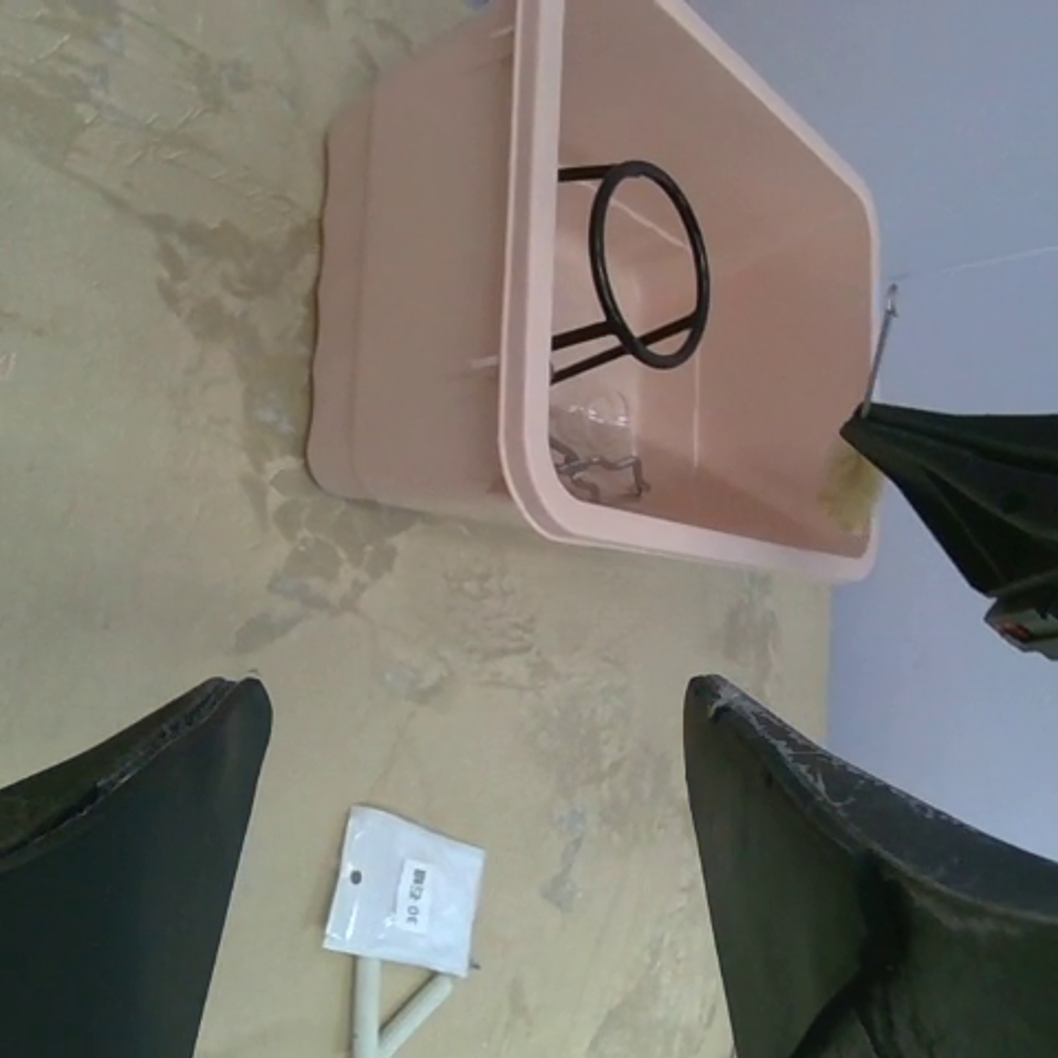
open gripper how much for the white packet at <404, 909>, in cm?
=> 5.8 cm.
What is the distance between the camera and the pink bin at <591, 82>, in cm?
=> 39.9 cm.
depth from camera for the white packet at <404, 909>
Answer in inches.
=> 16.5 in.
